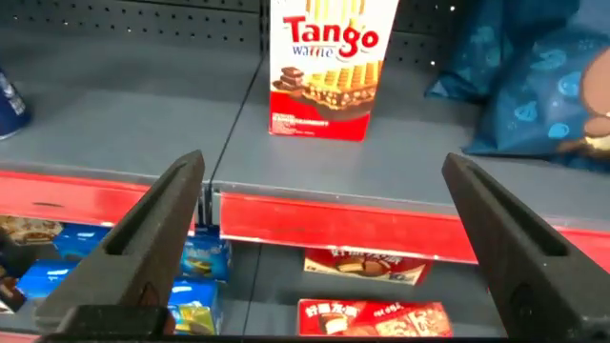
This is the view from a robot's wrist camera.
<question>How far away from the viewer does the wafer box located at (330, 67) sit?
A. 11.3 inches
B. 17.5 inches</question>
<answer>A</answer>
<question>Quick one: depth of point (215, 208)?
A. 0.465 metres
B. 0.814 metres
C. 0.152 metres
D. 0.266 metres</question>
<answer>D</answer>
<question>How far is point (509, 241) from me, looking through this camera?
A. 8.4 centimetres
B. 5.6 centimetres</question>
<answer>A</answer>
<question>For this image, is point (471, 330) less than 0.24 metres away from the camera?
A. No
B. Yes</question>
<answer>A</answer>
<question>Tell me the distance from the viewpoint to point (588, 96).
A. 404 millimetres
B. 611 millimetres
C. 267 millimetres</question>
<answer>C</answer>
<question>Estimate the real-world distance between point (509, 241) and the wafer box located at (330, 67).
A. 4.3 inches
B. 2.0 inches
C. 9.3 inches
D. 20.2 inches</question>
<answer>C</answer>
